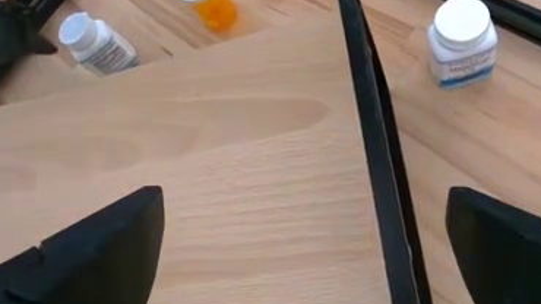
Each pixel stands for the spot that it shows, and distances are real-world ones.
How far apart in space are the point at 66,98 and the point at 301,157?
20.6 cm

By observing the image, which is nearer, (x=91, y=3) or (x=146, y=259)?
(x=146, y=259)

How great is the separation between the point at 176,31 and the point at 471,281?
1.667ft

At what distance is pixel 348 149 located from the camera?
28.4 centimetres

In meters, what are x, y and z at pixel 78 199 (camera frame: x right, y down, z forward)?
(-0.139, 0.034, 0.343)

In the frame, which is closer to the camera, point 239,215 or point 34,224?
point 239,215

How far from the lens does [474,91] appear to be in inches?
16.38

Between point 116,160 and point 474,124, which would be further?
point 474,124

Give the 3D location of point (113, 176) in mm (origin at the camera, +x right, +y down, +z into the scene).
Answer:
(-112, 17, 338)

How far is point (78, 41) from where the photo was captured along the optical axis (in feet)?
1.585

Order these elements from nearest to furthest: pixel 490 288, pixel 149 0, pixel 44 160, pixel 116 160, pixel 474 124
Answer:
pixel 490 288, pixel 116 160, pixel 44 160, pixel 474 124, pixel 149 0

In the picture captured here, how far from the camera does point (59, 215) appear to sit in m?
0.344

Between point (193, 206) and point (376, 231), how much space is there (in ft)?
0.384

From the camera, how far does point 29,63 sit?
622 millimetres

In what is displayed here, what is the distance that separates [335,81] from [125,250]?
23.3cm

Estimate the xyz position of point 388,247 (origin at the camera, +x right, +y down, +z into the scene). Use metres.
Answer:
(0.056, 0.045, 0.230)

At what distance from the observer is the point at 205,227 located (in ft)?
0.992

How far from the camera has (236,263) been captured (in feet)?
0.947

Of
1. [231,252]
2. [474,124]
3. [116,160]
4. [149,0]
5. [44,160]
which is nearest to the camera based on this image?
[231,252]

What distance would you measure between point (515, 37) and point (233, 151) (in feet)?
0.931

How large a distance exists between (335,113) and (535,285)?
220 millimetres

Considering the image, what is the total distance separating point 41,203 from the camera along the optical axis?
353mm

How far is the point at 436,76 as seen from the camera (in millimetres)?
415
